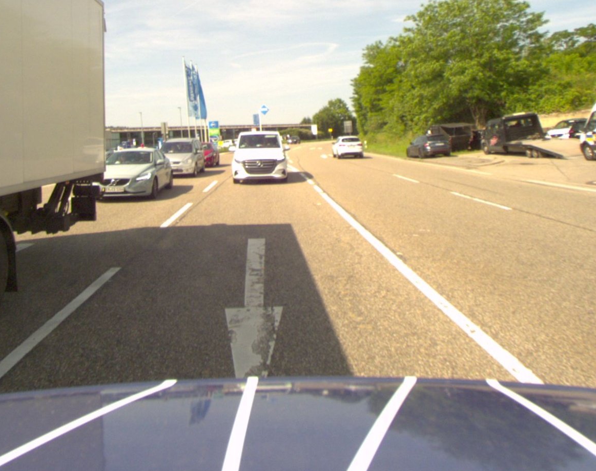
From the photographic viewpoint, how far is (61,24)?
484cm

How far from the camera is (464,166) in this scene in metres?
22.2

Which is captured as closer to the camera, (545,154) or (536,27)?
(545,154)

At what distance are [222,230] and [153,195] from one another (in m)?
4.38

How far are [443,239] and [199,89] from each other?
148 ft

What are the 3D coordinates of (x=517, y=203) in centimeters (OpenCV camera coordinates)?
(529, -88, 1207)

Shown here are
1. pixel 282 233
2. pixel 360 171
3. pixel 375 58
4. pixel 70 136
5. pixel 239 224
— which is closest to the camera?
pixel 70 136

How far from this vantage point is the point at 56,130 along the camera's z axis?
490 centimetres

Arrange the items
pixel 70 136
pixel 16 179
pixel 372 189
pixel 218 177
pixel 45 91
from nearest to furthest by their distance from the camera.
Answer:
1. pixel 16 179
2. pixel 45 91
3. pixel 70 136
4. pixel 372 189
5. pixel 218 177

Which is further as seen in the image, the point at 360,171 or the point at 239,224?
the point at 360,171

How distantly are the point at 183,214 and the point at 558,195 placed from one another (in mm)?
10101

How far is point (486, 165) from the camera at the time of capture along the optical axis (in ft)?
74.7

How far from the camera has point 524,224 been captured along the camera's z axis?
932 centimetres

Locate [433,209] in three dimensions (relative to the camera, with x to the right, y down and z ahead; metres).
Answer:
(3.02, -0.66, 11.06)

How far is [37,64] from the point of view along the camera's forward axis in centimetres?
434

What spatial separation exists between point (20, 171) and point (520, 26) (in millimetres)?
36489

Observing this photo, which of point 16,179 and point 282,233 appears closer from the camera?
point 16,179

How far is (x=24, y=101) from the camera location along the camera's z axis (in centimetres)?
412

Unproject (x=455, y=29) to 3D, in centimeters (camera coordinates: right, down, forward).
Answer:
(1118, -1473, 3248)

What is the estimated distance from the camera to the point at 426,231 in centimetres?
859

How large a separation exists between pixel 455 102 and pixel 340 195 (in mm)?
26722

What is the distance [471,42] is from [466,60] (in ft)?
9.05

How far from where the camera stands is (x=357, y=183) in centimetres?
1667
